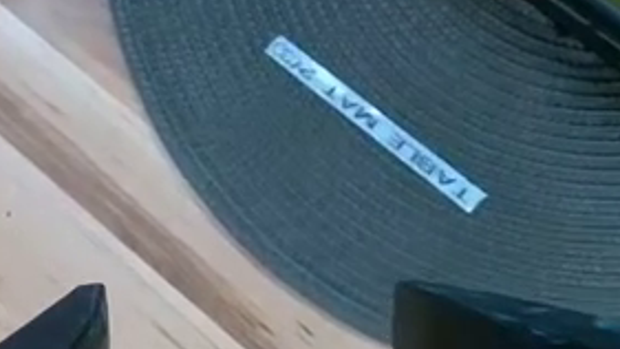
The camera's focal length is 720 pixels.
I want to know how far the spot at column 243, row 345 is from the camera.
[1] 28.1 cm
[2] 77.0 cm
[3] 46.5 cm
1
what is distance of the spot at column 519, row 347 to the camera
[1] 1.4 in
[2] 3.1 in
2
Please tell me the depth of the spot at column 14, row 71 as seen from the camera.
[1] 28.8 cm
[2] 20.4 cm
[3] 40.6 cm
1
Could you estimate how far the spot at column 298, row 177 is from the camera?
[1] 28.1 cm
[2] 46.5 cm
1
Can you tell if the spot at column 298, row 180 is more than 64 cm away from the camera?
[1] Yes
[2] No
2
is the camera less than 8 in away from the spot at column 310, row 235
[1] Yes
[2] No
2
